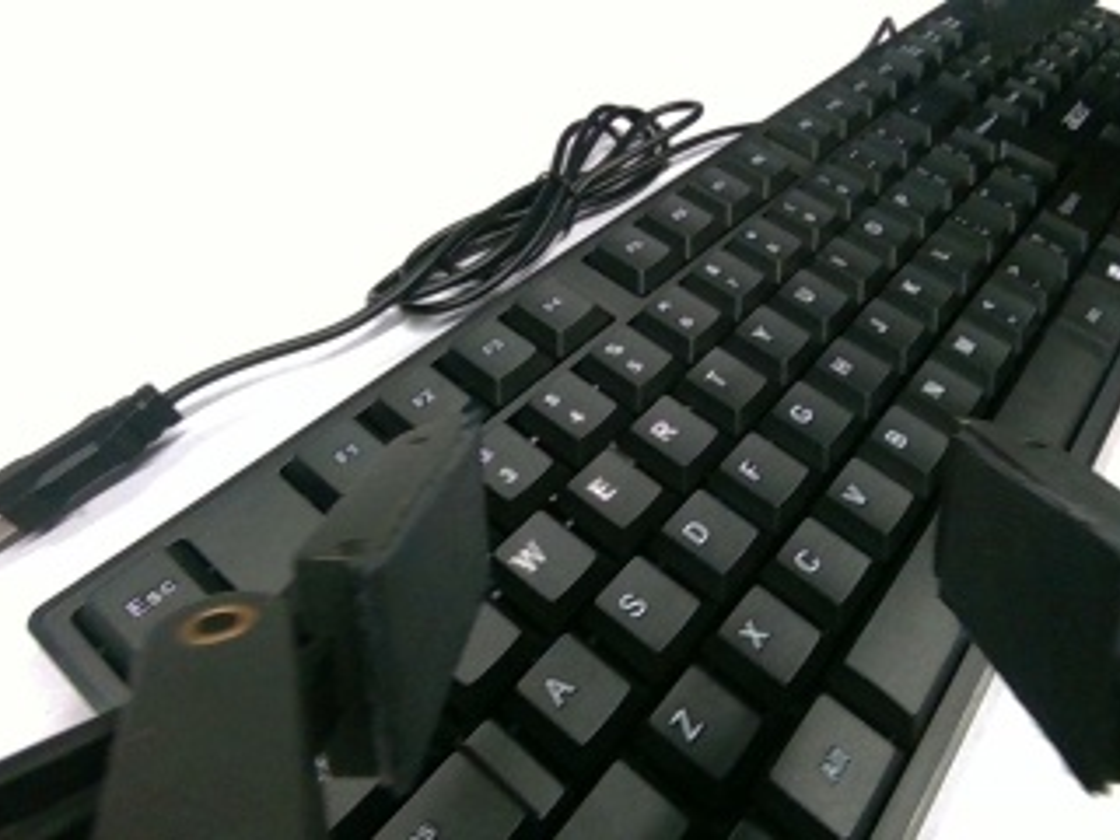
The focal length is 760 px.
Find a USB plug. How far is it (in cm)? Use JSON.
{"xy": [43, 484], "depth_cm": 14.2}
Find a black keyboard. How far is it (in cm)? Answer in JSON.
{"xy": [897, 271], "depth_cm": 19.6}
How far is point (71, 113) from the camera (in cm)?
23.7
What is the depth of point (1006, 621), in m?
0.083
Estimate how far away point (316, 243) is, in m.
0.210
